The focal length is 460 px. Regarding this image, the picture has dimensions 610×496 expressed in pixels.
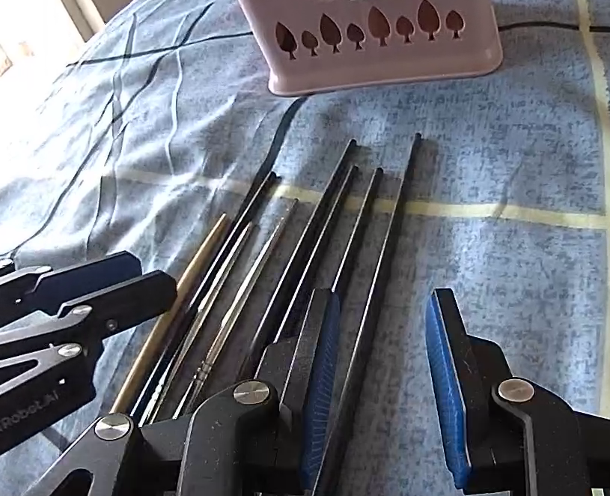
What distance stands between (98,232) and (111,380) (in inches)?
3.86

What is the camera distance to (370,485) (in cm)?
13.7

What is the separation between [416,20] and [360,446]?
0.677 ft

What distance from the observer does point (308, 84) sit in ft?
0.88

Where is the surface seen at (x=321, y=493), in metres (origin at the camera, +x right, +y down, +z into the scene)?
(0.003, 0.083, 0.140)

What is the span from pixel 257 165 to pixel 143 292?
0.10 metres

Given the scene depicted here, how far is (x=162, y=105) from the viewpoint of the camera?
0.32 m

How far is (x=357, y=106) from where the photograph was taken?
0.24 m

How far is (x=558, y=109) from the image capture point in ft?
0.63

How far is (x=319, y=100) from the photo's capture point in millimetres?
254

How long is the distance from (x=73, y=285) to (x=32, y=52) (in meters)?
3.80

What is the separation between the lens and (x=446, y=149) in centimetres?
20.7

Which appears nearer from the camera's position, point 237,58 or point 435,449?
point 435,449

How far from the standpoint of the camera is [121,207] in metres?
0.26

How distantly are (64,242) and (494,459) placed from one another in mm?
268

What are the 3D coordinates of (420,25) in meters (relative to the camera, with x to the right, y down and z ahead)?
(0.060, -0.119, 0.222)

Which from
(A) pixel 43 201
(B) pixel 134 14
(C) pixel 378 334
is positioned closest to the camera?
(C) pixel 378 334

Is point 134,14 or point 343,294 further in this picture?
point 134,14

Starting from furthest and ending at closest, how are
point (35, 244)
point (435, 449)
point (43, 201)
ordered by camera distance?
point (43, 201)
point (35, 244)
point (435, 449)

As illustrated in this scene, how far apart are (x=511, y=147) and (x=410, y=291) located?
84mm

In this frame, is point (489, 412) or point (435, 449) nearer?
point (489, 412)

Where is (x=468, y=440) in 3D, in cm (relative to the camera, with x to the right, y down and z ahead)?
(2.7, 3.4, 7.2)

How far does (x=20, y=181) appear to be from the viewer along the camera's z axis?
1.114ft
